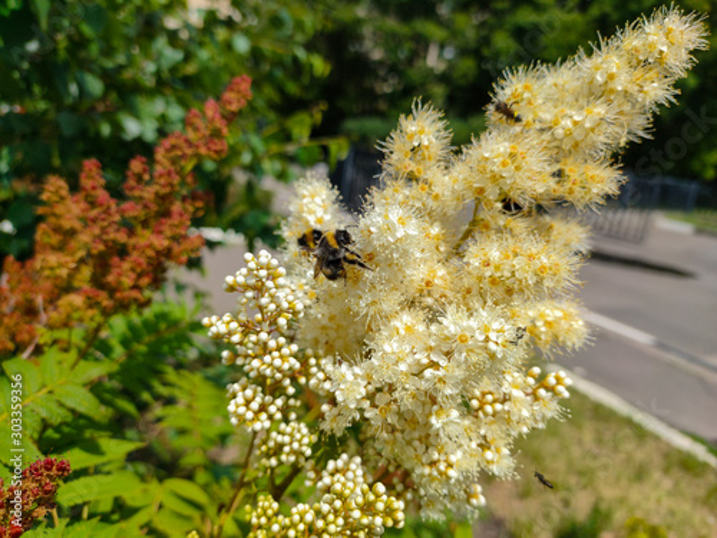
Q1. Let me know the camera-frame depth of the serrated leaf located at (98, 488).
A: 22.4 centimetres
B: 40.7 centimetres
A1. A

